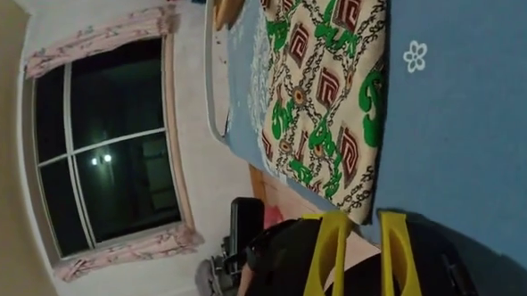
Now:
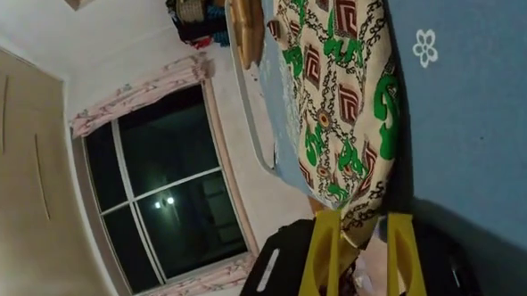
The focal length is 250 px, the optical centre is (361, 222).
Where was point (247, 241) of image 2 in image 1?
[182, 210]
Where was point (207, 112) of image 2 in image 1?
[162, 69]
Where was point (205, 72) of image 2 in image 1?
[169, 26]
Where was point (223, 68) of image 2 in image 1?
[188, 24]
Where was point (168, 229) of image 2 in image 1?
[102, 189]
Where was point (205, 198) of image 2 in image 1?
[143, 159]
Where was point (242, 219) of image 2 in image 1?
[180, 186]
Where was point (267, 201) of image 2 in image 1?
[206, 168]
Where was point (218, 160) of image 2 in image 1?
[163, 120]
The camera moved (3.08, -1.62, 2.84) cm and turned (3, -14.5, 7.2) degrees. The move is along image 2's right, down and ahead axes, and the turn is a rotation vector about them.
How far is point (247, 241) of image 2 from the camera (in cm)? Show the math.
Match in image 1: (182, 210)
Lens distortion: too large to triangulate
Estimated depth: about 415.1 cm
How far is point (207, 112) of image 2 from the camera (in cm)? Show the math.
Match in image 1: (162, 69)
Lens distortion: too large to triangulate
Estimated depth: about 346.6 cm
